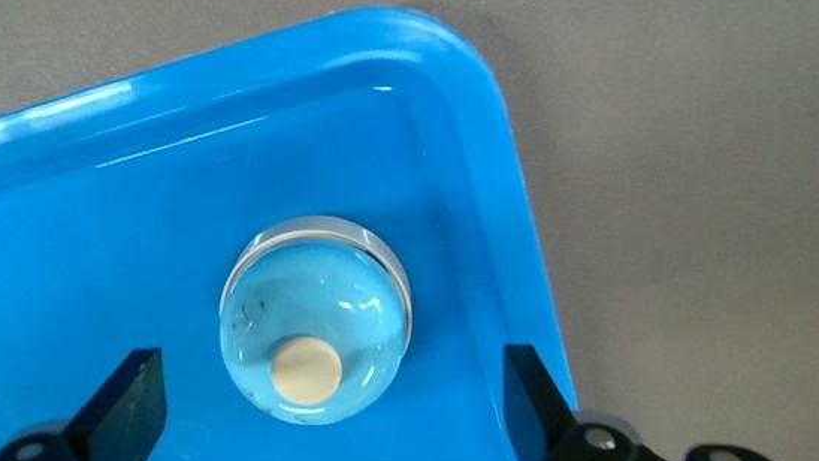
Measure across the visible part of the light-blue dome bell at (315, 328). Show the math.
Physical span ≈ 6.3 cm
Edge pixels: (315, 216), (315, 424)
Span in the image = 424 - 216 = 208 px
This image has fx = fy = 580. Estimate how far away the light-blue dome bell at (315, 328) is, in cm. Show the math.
Distance = focal length × physical span / span in the image = 580 × 6.3 / 208 = 17.6 cm
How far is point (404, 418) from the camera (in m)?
0.211
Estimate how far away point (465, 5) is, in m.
0.185
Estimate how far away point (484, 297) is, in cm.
19.4
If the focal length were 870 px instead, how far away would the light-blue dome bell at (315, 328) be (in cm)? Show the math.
Distance = focal length × physical span / span in the image = 870 × 6.3 / 208 = 26.4 cm
